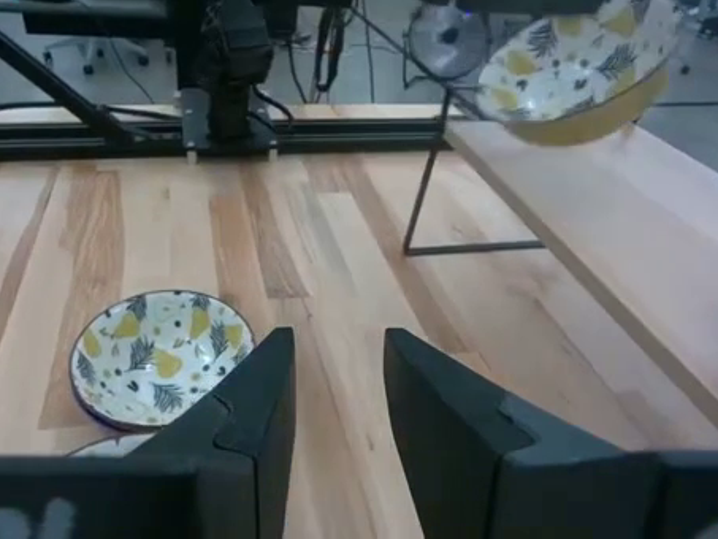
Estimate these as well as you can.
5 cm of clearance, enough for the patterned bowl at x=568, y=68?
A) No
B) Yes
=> A)
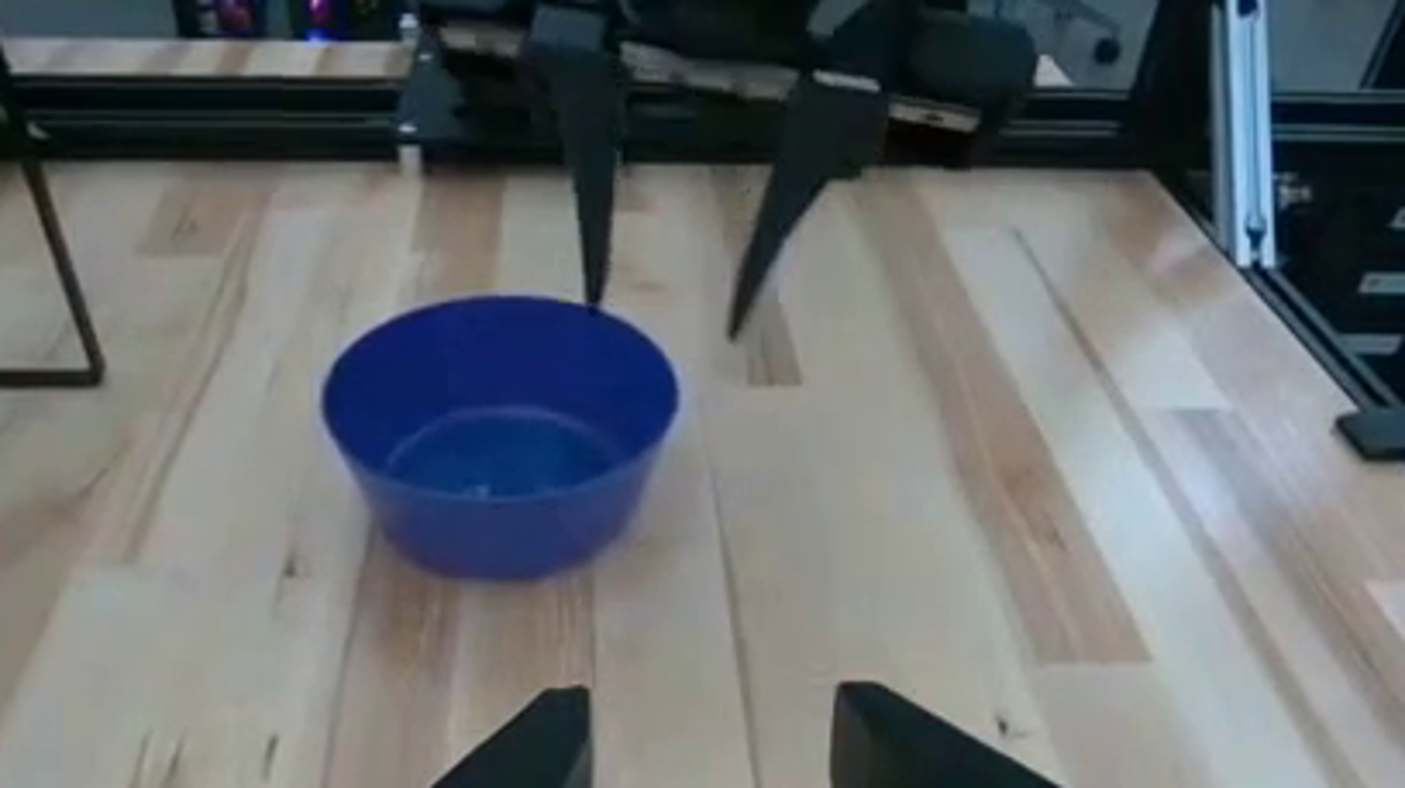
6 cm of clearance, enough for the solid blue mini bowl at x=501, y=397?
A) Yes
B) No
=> B)
